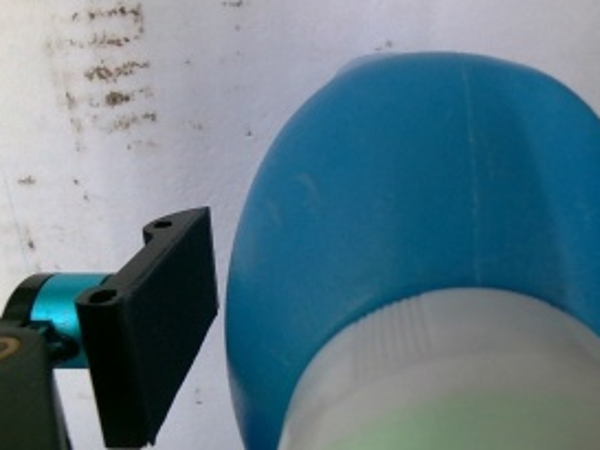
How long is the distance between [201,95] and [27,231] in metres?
0.11

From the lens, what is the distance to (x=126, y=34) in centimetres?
20.7

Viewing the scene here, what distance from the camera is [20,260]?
0.24m

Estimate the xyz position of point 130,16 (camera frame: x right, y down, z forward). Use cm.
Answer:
(-7.0, -8.7, 20.5)

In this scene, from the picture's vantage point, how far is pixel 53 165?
22.9 centimetres

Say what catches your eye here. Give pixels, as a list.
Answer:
- blue bottle (449, 216)

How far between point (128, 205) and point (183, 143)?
0.04 m

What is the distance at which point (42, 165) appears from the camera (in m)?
0.23

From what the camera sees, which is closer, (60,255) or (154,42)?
(154,42)

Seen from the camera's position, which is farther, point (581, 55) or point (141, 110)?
point (141, 110)

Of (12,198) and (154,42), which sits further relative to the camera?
(12,198)

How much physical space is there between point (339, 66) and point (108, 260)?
143 mm

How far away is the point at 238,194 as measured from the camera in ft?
0.73

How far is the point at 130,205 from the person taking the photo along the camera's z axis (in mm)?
230

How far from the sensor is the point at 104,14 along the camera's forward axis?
0.21 meters

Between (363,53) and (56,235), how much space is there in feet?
0.55

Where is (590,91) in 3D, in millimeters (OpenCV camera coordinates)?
(122, -57, 189)

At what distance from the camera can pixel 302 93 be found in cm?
20.5
